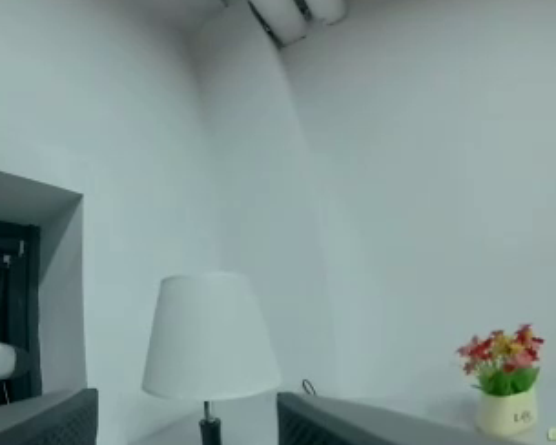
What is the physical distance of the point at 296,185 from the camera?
1.046 metres

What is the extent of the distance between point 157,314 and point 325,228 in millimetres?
785

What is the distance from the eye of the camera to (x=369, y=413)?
6.8 centimetres

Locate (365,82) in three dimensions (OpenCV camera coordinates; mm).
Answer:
(409, -615, 1231)

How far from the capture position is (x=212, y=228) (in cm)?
106.4

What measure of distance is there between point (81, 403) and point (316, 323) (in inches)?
34.93

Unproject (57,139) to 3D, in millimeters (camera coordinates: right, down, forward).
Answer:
(-524, -231, 530)

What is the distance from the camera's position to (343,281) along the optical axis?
1.033 m

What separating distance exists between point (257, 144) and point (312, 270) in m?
0.560

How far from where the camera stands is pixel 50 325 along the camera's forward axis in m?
0.500

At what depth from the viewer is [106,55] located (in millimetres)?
798

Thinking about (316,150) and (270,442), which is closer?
(270,442)

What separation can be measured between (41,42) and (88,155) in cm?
41.2

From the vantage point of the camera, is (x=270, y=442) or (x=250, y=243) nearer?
(x=270, y=442)

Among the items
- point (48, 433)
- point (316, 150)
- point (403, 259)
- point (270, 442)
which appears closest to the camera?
point (48, 433)

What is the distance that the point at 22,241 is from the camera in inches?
21.37

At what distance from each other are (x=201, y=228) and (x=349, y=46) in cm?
114.1

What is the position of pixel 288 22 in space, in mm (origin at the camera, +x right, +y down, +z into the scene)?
(114, -1035, 1348)

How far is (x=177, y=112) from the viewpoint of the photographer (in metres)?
1.104

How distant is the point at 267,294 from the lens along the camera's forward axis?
38.11 inches

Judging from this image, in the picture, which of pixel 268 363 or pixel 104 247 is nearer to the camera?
pixel 268 363

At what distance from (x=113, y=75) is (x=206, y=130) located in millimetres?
530

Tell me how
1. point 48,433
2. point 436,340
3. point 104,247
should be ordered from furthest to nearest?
point 436,340
point 104,247
point 48,433
